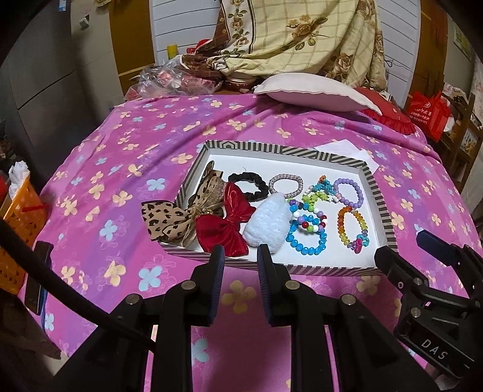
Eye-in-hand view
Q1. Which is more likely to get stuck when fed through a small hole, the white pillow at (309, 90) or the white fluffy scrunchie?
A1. the white pillow

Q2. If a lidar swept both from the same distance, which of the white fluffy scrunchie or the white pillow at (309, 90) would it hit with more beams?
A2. the white pillow

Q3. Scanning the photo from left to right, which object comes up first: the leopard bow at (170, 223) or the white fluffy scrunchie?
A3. the leopard bow

